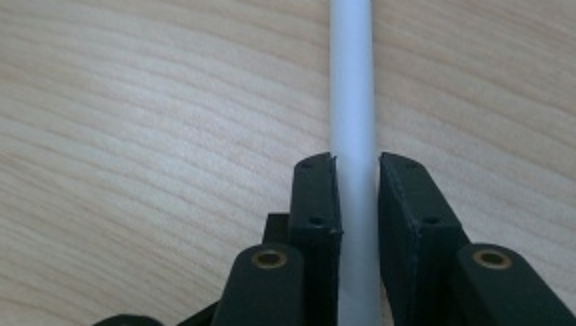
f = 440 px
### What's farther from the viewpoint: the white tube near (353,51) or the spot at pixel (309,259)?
the white tube near (353,51)

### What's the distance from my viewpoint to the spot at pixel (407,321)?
7.5 cm

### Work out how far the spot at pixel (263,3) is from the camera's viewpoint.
14.2 cm

